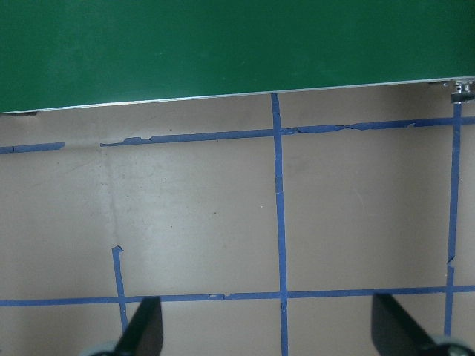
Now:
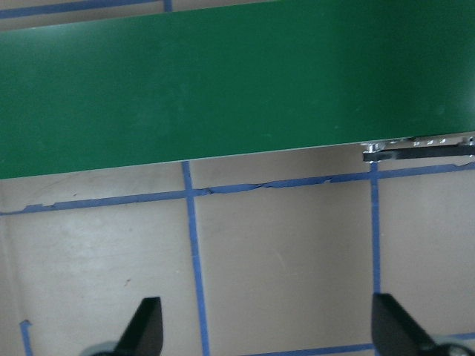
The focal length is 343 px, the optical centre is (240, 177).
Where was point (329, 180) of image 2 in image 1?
[413, 124]
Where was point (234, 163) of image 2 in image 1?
[322, 104]
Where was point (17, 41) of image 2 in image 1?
out of view
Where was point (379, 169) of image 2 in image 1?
[462, 115]
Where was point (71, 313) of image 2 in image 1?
[159, 241]
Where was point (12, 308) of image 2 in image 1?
[106, 234]
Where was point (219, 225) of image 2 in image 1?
[303, 164]
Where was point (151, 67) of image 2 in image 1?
out of view
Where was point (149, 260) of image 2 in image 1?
[235, 194]
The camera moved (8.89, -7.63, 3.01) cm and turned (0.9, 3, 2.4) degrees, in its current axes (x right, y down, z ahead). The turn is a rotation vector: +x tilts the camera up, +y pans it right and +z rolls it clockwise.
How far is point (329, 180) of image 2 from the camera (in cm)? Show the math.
Match in image 1: (413, 124)
Lens distortion: small
Without the rotation = (413, 124) rotated by (-0.9, -3, -2.4) degrees = (388, 124)
Parallax in x = 388 - 329 = 59 px
Pixels from centre = 388 - 240 = 148 px
Depth = (focal length * move right - pixels from centre * move ahead) / parallax = (343 * 8.89 - 148 * 3.01) / 59 = (3049.27 - 445.48) / 59 = 2603.79 / 59 = 44.1 cm
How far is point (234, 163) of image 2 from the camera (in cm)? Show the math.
Match in image 1: (322, 104)
Lens distortion: small
Without the rotation = (322, 104) rotated by (-0.9, -3, -2.4) degrees = (300, 107)
Parallax in x = 300 - 234 = 66 px
Pixels from centre = 300 - 240 = 60 px
Depth = (focal length * move right - pixels from centre * move ahead) / parallax = (343 * 8.89 - 60 * 3.01) / 66 = (3049.27 - 180.6) / 66 = 2868.67 / 66 = 43.5 cm
